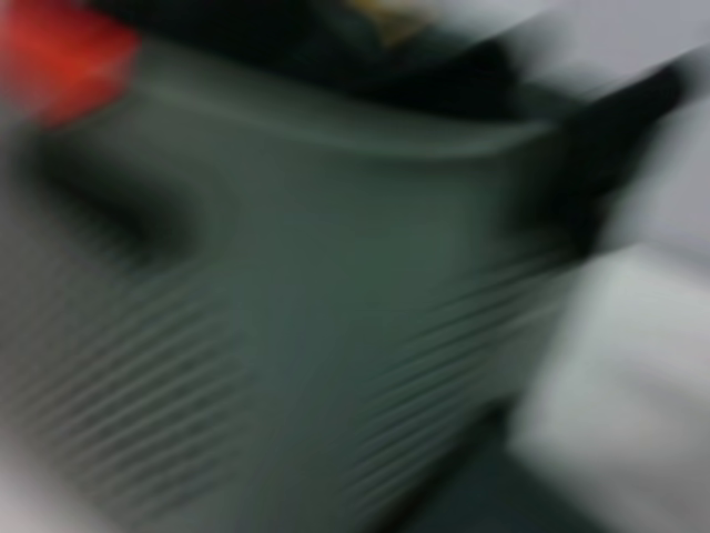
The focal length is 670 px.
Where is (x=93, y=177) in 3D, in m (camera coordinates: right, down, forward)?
(-0.102, -0.037, 0.273)

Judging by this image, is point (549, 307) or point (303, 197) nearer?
point (303, 197)

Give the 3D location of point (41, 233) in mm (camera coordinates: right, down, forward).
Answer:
(-138, -16, 308)

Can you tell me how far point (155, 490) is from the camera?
0.29m

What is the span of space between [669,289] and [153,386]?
46.2 centimetres

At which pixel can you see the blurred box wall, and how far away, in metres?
[332,278], 0.226 metres

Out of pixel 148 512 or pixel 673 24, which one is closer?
pixel 148 512

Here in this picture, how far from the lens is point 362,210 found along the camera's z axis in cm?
21.7

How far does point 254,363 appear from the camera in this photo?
0.800 ft

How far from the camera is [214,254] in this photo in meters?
0.24

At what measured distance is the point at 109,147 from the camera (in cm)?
26.2

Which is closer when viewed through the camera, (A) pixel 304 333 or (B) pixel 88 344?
(A) pixel 304 333

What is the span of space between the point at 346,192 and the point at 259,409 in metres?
0.09

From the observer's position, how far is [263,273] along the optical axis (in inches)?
9.09

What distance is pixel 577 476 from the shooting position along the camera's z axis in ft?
1.34

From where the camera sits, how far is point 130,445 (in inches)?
11.51

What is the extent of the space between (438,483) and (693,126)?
490 millimetres

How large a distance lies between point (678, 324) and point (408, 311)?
0.38m
